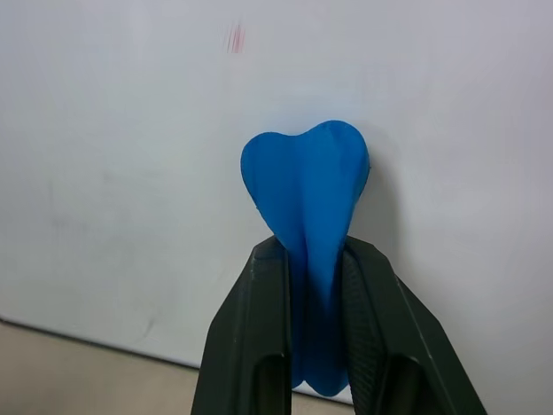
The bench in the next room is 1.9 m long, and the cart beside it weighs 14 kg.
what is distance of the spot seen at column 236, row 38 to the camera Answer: About 4.1 in
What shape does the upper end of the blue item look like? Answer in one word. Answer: Heart
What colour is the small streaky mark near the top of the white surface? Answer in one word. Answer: Red
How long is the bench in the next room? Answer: 1.9 m long
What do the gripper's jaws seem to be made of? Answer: They seem to be made of hard plastic.
